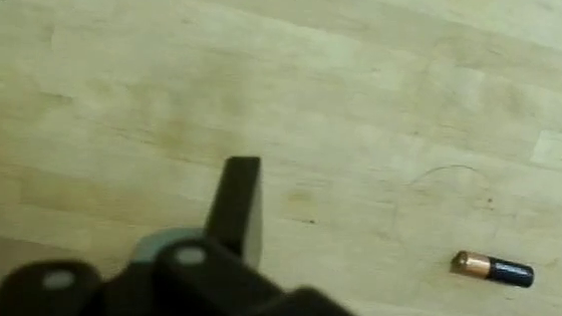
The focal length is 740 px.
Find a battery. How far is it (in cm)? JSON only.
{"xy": [493, 269], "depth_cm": 45.7}
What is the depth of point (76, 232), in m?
0.424
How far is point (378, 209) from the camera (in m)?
0.444
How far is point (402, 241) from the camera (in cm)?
45.5
